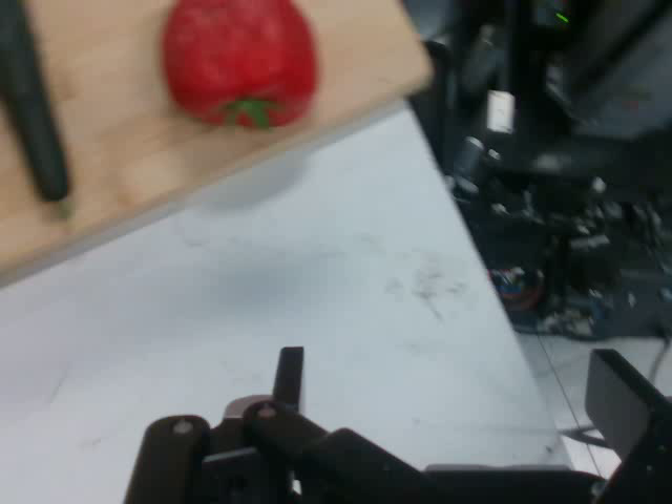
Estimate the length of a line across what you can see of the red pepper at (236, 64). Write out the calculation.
Real span: about 8.1 cm
Edges: (162, 64), (317, 64)
Apparent span = 317 - 162 = 155 px
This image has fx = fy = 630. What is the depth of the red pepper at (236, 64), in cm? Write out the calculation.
Depth = focal length * real span / apparent span = 630 * 8.1 / 155 = 32.9 cm
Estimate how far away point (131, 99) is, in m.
0.362
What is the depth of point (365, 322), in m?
0.354
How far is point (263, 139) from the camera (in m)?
0.362
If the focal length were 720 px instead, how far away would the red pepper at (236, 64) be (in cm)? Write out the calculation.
Depth = focal length * real span / apparent span = 720 * 8.1 / 155 = 37.6 cm
